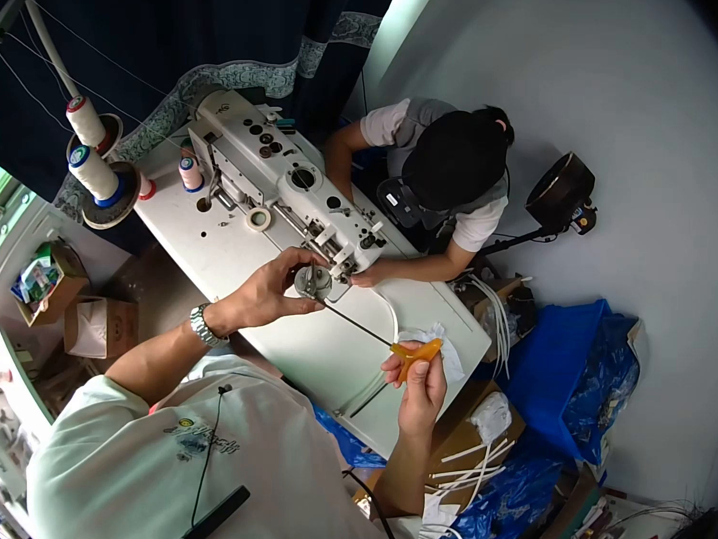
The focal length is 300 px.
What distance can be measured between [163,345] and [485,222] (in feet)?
2.505

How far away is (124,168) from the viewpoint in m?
0.343

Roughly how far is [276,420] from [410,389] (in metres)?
0.201

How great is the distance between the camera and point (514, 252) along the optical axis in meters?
1.438

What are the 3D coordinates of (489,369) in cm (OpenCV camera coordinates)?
(66.8, 49.2, 132.1)

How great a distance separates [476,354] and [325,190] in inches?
27.50

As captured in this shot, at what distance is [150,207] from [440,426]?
4.648ft

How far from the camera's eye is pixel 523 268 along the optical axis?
56.83 inches

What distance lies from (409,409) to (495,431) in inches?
37.08

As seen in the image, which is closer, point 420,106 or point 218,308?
point 218,308

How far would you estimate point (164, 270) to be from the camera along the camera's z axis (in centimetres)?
129.1

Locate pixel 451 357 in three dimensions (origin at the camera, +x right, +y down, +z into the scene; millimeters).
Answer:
(285, 263, 837)

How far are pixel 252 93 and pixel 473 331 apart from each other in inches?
41.58

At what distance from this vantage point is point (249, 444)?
0.895 feet

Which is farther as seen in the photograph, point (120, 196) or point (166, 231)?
point (166, 231)

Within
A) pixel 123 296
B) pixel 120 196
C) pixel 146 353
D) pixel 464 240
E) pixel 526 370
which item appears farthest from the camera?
pixel 526 370

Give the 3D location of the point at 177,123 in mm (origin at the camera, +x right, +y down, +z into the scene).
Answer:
(-556, -471, 714)

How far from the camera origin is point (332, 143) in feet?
2.706

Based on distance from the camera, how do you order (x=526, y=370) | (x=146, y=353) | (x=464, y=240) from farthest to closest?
1. (x=526, y=370)
2. (x=464, y=240)
3. (x=146, y=353)

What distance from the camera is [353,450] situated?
1082mm

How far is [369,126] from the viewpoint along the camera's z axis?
28.96 inches

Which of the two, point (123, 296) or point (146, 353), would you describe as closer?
point (146, 353)

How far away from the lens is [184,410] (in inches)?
11.11
